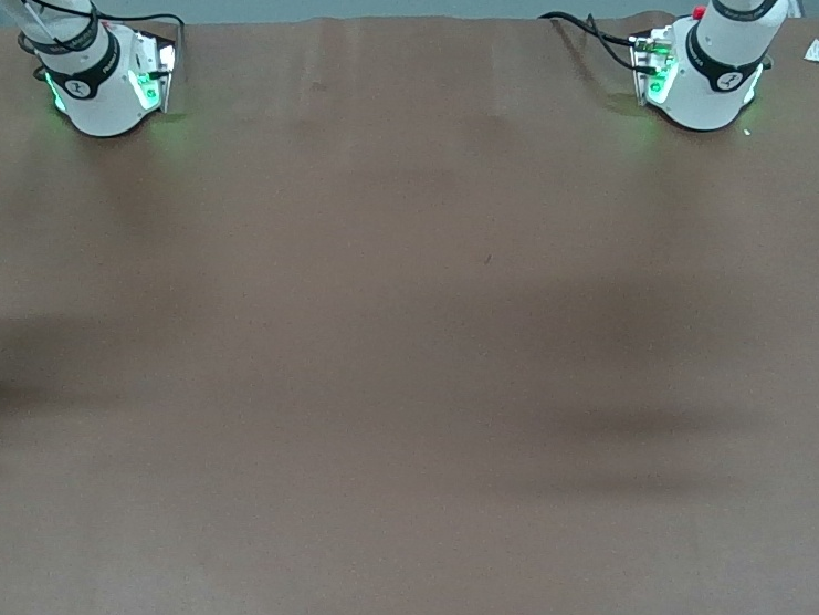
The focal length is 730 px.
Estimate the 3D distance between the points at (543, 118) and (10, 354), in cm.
97.7
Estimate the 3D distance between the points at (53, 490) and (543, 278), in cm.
82.0
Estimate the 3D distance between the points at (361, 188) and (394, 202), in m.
0.060
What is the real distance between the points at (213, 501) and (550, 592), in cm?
50.0
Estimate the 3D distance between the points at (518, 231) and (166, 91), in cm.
69.3
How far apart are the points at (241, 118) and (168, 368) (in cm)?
48.1
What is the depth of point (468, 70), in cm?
132.0
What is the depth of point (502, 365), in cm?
112.8
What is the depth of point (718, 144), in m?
1.263
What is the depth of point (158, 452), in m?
1.098
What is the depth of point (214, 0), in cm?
243.8
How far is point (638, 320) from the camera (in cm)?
115.4
